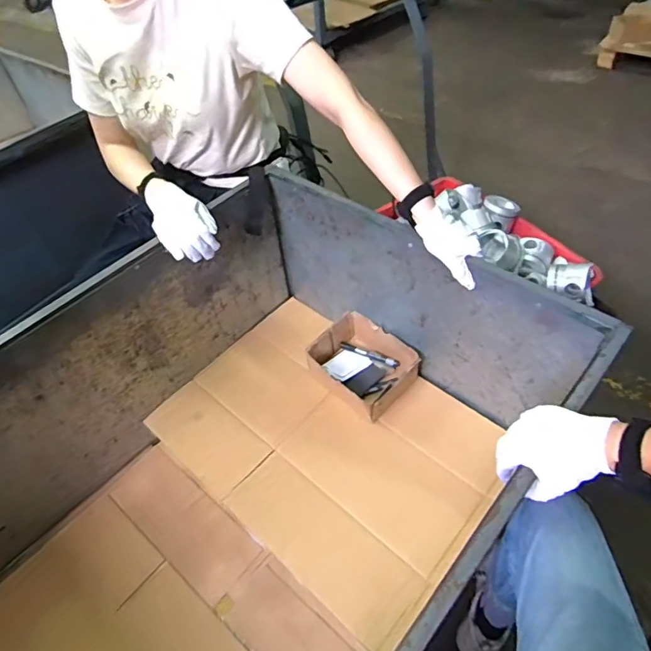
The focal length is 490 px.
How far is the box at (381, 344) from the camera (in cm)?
107.3
